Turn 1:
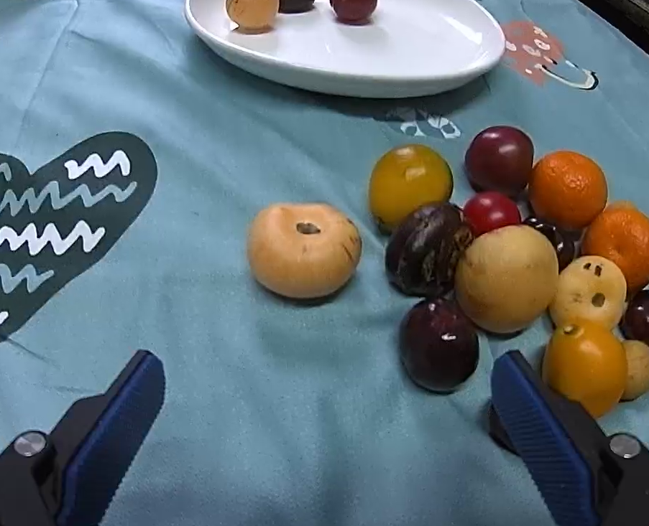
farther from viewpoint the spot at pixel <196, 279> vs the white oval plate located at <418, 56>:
white oval plate located at <418, 56>
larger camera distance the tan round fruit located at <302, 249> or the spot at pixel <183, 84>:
spot at pixel <183, 84>
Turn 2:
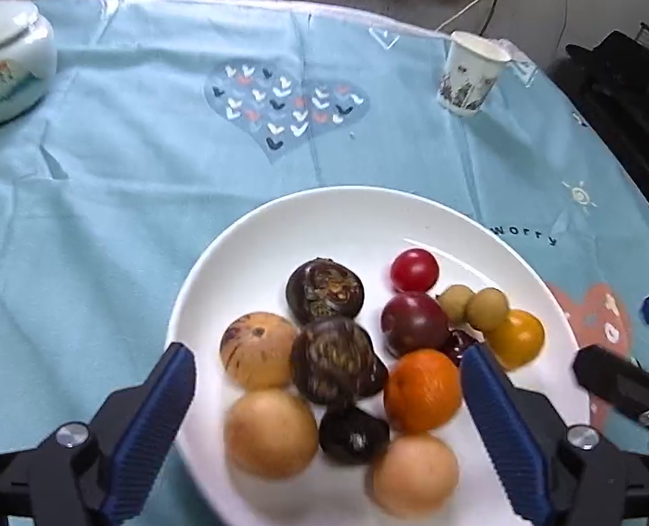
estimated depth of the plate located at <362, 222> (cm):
30.1
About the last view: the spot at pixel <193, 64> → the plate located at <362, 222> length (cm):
25.9
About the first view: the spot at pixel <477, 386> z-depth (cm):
16.5
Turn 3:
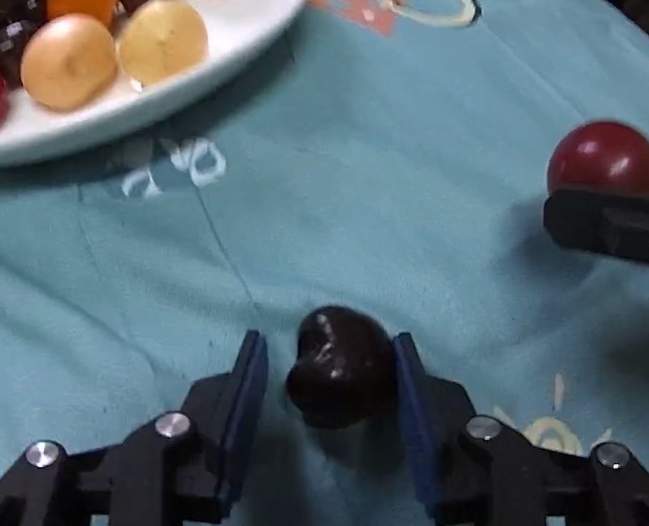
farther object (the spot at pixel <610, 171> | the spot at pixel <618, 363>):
spot at pixel <618, 363>
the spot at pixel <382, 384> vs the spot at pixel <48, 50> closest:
spot at pixel <382, 384>
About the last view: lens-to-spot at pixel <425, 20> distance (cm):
23.4
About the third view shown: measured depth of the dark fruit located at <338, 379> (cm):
10.9
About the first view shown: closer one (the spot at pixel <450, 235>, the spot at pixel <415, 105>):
spot at pixel <450, 235>
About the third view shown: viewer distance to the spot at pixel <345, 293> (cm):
14.0
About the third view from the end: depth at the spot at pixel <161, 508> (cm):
12.6
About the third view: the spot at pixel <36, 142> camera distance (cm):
12.0
